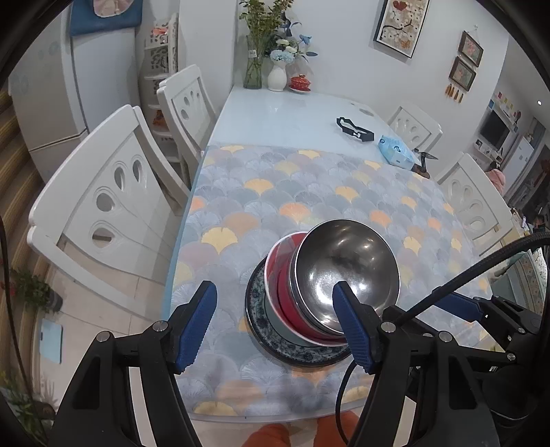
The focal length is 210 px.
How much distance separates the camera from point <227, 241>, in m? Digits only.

0.324

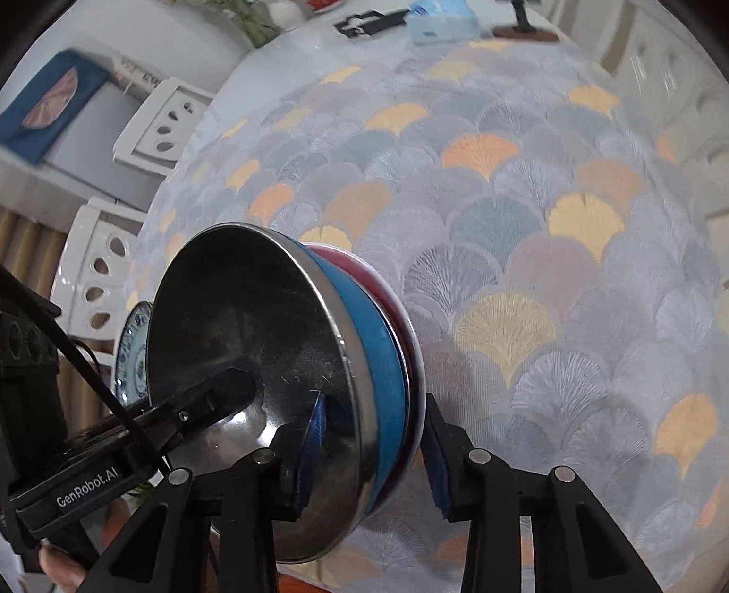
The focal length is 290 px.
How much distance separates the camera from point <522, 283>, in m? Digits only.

0.147

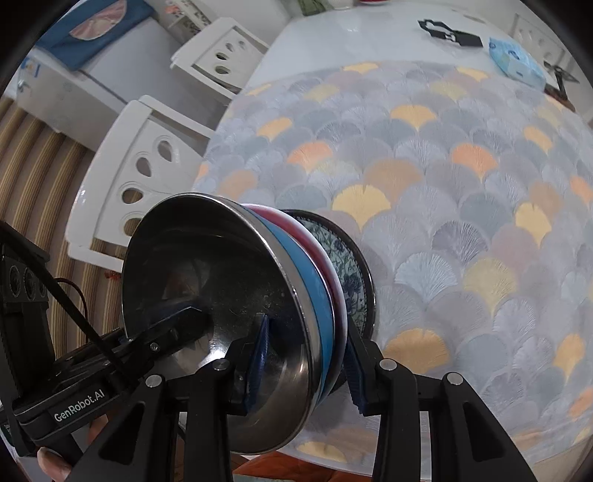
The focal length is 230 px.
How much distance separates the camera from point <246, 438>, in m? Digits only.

0.091

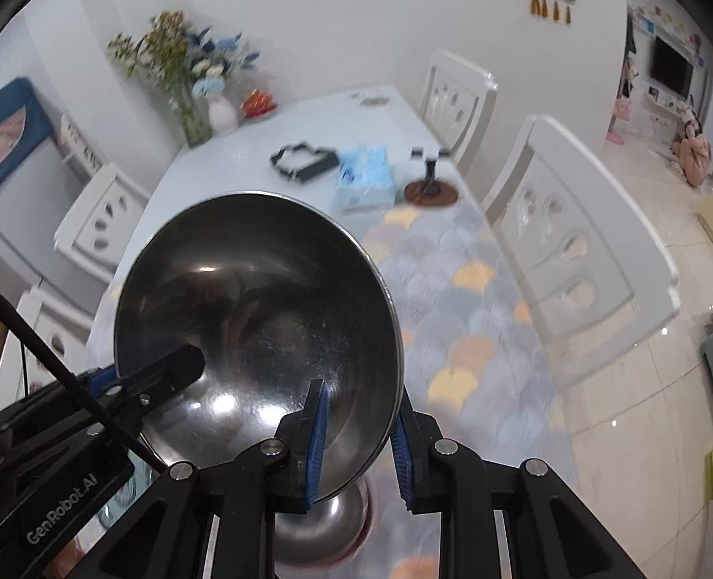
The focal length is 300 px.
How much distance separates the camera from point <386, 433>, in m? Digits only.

0.091

